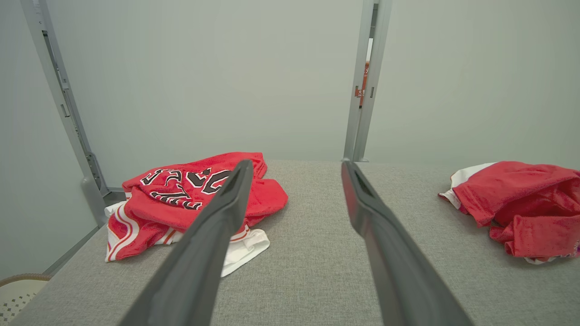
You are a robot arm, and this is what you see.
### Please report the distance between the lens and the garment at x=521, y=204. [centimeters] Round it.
27 centimeters

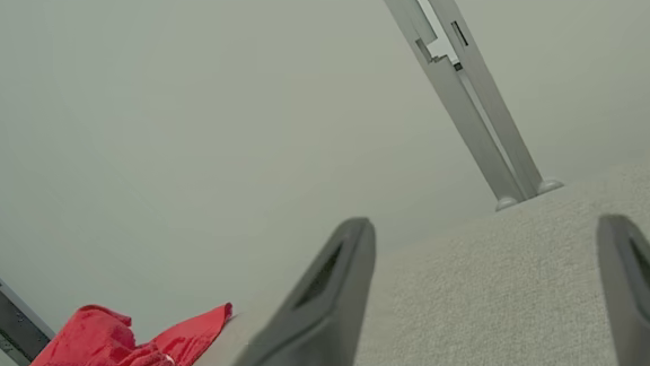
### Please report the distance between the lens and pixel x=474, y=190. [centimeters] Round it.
81 centimeters

